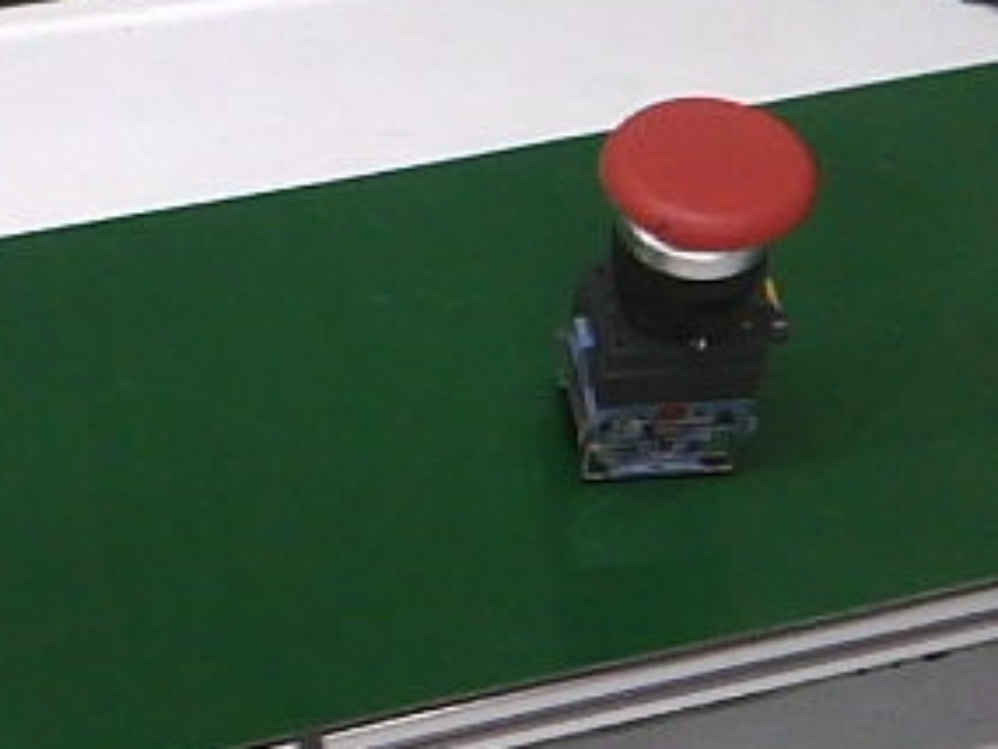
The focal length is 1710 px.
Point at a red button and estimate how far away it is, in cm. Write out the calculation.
Location: (709, 169)
Endpoints: (600, 175), (817, 175)
Apparent span = 817 - 600 = 217 px
True span: about 3.7 cm
Distance = focal length * true span / apparent span = 1710 * 3.7 / 217 = 29.2 cm
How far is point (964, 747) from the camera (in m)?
0.396
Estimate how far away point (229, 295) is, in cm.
39.4
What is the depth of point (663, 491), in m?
0.357
